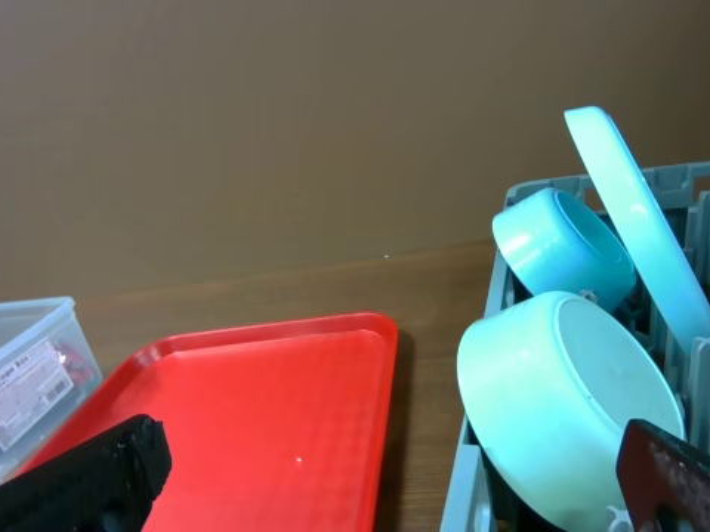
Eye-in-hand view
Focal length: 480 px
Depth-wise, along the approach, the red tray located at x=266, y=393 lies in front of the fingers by 26 centimetres.
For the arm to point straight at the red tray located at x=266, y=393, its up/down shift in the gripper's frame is 21 centimetres down.
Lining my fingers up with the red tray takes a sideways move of 11 centimetres to the left.
